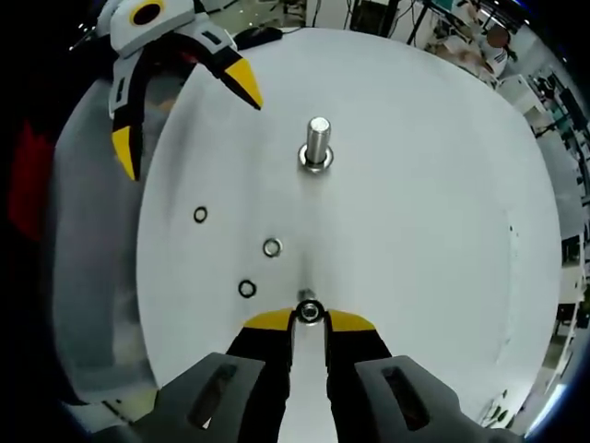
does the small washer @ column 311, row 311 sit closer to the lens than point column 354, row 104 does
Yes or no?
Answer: yes
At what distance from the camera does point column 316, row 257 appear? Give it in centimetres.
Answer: 19.0 centimetres
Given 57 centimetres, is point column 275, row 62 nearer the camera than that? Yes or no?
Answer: yes
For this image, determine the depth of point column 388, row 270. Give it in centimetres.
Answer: 18.7 centimetres
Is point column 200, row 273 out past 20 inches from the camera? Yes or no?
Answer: no
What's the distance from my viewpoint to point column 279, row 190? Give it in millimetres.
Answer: 202 millimetres
